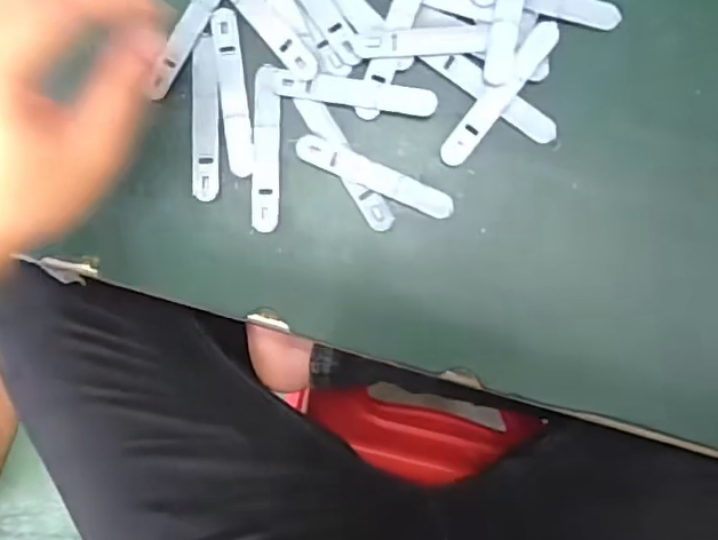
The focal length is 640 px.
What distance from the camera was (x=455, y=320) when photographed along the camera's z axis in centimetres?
37.7

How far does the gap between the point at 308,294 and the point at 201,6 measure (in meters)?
0.178

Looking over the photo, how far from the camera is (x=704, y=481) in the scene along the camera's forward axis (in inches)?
18.50

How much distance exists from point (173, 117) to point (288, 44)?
3.13 inches

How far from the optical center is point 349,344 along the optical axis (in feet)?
1.248

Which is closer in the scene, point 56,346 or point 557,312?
point 557,312

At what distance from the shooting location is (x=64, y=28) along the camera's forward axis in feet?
0.877

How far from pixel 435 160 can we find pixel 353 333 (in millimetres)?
111

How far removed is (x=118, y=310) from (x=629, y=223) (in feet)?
1.244

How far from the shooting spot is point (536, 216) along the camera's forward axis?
368 millimetres

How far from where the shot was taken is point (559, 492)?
1.620 feet

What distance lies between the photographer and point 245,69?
37.2cm

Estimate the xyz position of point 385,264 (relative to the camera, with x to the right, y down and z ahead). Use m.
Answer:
(0.016, -0.003, 0.376)

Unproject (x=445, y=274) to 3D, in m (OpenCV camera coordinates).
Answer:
(0.051, 0.002, 0.376)

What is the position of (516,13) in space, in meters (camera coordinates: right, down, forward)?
(0.088, -0.143, 0.358)

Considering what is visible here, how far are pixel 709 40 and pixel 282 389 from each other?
16.80 inches

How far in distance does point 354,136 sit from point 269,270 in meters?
0.093

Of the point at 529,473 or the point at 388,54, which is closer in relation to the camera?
the point at 388,54

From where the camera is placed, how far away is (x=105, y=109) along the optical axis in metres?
0.289

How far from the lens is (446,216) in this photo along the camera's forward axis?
373 millimetres

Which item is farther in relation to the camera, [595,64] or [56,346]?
[56,346]
